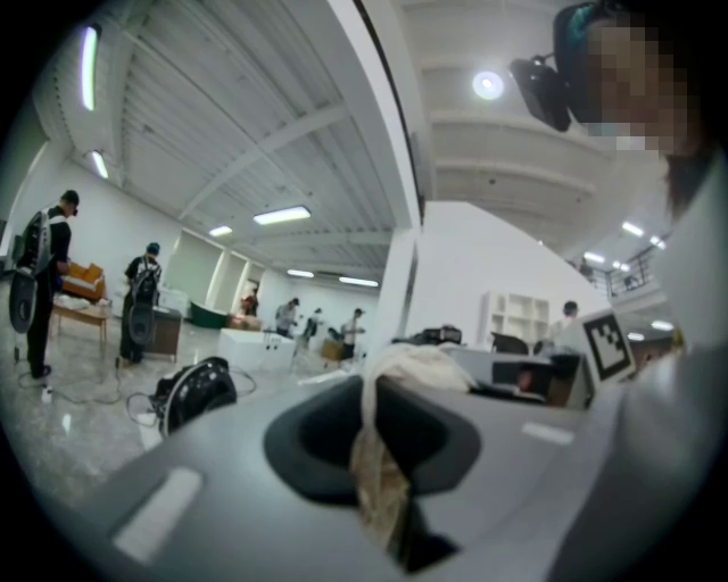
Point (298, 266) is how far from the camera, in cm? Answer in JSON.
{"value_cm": 561.6}
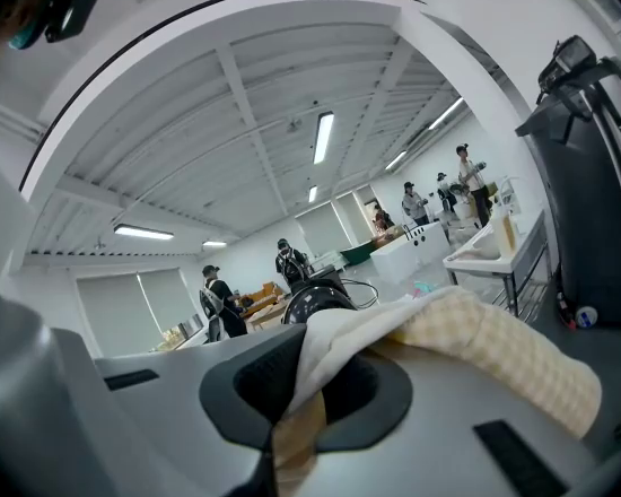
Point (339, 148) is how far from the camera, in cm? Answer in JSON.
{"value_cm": 328.7}
